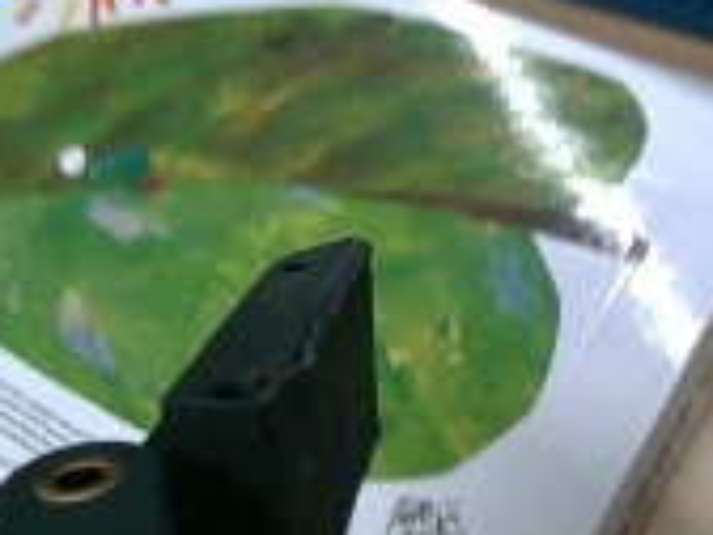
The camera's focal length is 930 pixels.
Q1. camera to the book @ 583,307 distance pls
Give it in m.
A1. ~0.142 meters

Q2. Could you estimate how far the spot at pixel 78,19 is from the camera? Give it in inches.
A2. ~7.7 inches

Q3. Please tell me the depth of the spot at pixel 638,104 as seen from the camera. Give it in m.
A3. ~0.158 meters

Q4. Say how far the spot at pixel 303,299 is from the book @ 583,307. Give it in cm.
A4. ~6.9 centimeters

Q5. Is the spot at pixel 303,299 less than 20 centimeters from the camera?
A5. yes

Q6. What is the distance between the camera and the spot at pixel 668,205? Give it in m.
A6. ~0.146 meters

